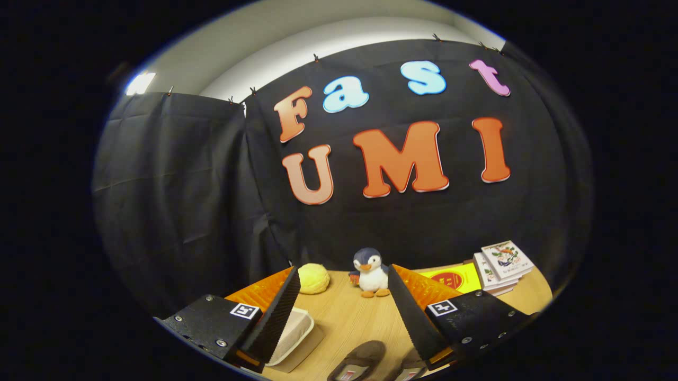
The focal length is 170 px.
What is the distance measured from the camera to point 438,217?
2.126ft

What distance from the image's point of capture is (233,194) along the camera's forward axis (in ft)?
2.980

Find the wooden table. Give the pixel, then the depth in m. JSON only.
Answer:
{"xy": [344, 323], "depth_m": 0.422}

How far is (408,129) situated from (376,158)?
19.6 cm

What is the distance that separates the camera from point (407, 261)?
755 mm

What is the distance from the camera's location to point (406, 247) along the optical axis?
743 millimetres

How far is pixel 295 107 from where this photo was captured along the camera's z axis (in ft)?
2.721

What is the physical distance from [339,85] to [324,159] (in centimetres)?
45.3

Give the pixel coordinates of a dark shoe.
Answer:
(360, 361)

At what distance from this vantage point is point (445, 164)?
1.931 ft

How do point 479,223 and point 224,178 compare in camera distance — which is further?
point 224,178

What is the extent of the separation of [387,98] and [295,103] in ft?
1.717

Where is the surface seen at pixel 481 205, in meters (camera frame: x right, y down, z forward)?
(0.563, 0.036, 0.552)

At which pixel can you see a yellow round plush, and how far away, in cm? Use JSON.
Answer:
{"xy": [313, 278], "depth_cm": 60.8}

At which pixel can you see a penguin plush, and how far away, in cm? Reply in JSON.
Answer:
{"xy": [371, 272], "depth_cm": 57.1}

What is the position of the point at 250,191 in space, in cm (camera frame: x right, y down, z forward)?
(-57.8, -4.0, 96.1)

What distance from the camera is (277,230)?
1.027 meters

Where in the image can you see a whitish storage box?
(294, 330)

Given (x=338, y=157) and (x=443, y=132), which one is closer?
(x=443, y=132)

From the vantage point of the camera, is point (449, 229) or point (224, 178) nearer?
point (449, 229)

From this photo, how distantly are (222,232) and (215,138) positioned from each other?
692 mm

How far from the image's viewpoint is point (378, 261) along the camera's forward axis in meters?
0.578

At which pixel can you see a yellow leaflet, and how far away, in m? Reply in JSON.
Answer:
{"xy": [450, 278], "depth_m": 0.457}
